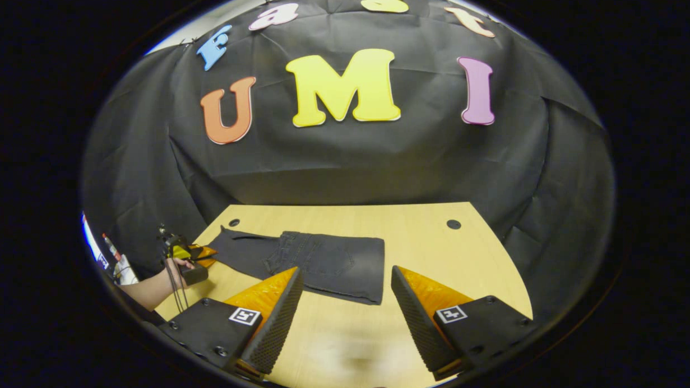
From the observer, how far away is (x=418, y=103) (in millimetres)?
483

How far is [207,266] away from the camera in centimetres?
41.5

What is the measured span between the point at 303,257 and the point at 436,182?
0.556m

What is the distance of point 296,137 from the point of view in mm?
599

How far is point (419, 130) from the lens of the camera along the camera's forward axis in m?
0.523

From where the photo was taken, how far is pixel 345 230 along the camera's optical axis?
0.595 m

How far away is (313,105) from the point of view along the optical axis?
1.777 feet

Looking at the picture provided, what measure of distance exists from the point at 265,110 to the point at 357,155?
1.335 ft

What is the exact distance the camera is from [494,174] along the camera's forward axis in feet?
1.877

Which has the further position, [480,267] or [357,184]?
[357,184]

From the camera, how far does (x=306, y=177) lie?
0.676 m

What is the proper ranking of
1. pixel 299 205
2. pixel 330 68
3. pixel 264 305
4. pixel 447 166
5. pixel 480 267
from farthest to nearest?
pixel 299 205
pixel 447 166
pixel 330 68
pixel 480 267
pixel 264 305

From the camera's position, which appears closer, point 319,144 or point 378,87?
point 378,87

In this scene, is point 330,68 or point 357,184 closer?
point 330,68

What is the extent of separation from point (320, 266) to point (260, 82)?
76.8cm

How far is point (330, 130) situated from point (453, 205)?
23.11 inches

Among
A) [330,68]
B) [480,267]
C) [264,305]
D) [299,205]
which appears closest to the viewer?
[264,305]

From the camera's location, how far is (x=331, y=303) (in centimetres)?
35.1

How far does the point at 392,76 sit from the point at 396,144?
0.870 ft

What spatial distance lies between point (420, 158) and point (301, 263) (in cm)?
53.2

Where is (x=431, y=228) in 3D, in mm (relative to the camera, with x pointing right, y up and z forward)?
(291, -132, 551)

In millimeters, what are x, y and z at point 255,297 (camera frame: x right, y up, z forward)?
(-59, -76, 90)

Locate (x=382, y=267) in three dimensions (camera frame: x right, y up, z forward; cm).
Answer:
(9.7, -21.7, 42.6)
